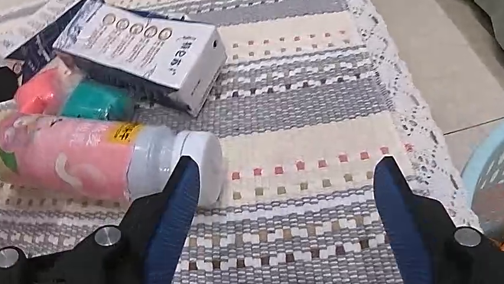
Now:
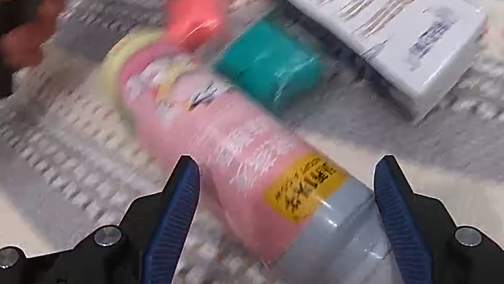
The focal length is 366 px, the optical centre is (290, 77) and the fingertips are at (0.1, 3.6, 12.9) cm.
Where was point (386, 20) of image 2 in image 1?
[154, 53]
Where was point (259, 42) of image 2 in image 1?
[82, 96]
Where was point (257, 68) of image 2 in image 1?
[85, 111]
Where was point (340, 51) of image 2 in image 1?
[134, 86]
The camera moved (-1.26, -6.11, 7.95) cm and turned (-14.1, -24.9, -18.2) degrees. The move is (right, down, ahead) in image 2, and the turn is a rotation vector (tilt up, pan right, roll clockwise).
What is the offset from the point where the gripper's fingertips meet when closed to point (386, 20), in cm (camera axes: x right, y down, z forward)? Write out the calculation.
In image 1: (154, 53)
Lens distortion: small
Corrected for the turn = (154, 53) rotated by (14.1, 24.9, 18.2) degrees = (343, -54)
Parallax in y = -54 - 20 = -74 px
Pixels from centre = -54 - 77 = -131 px
Depth = (focal length * move down - pixels from centre * move ahead) / parallax = (366 * (-6.11) - (-131) * 7.95) / (-74) = (-2236.26 - (-1041.45)) / (-74) = -1194.81 / (-74) = 16.1 cm
Right of the camera ≈ 4.4 cm
Down from the camera ≈ -2.6 cm
Offset = (right, down, depth) - fingertips = (4.4, -2.6, 16.1) - (0.1, 3.6, 12.9) = (4.3, -6.2, 3.2) cm
Is that point where the fingertips would close? no
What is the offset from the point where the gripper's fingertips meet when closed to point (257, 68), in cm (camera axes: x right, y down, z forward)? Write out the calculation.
In image 1: (85, 111)
Lens distortion: significant, but it mostly cancels in the depth
Corrected for the turn = (85, 111) rotated by (14.1, 24.9, 18.2) degrees = (271, -14)
Parallax in y = -14 - 68 = -82 px
Pixels from centre = -14 - 77 = -91 px
Depth = (focal length * move down - pixels from centre * move ahead) / parallax = (366 * (-6.11) - (-91) * 7.95) / (-82) = (-2236.26 - (-723.45)) / (-82) = -1512.81 / (-82) = 18.4 cm
Right of the camera = (x - centre x) * depth / focal length = (257 - 290) * 18.4 / 366 = -1.7 cm
Down from the camera = (y - centre y) * depth / focal length = (68 - 77) * 18.4 / 366 = -0.5 cm
Offset = (right, down, depth) - fingertips = (-1.7, -0.5, 18.4) - (0.1, 3.6, 12.9) = (-1.8, -4.1, 5.5) cm
Is that point where the fingertips would close? no
